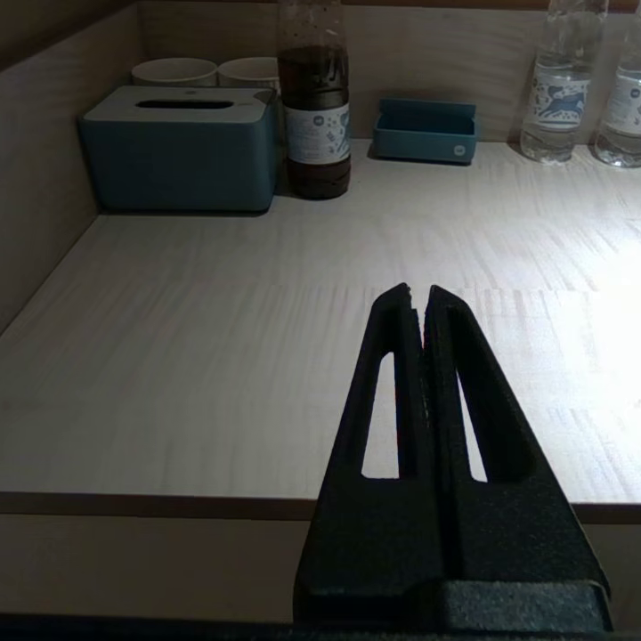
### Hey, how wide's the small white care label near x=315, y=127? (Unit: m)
about 0.058 m

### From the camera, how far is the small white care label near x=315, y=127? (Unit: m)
about 0.540 m

